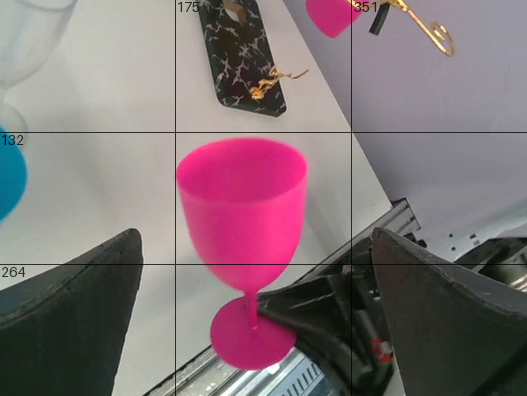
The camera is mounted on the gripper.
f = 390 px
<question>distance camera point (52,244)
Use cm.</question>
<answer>38.7</answer>
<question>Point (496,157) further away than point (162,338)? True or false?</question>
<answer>true</answer>
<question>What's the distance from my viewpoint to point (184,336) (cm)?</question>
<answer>44.2</answer>
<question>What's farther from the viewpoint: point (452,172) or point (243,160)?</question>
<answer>point (452,172)</answer>
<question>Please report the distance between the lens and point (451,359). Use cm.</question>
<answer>8.9</answer>
